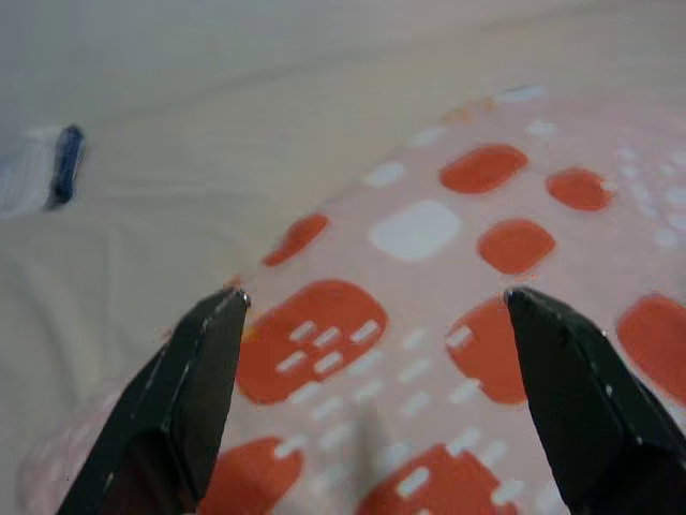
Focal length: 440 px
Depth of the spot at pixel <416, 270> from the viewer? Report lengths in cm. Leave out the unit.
25.9
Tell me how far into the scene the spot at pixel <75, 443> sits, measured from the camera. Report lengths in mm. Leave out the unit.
259
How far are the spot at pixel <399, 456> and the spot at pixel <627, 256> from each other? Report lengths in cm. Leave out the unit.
17.7
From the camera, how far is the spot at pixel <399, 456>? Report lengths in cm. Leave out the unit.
19.7
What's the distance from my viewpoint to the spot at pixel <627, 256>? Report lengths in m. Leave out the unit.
0.253
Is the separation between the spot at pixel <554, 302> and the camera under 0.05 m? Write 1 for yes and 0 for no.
0
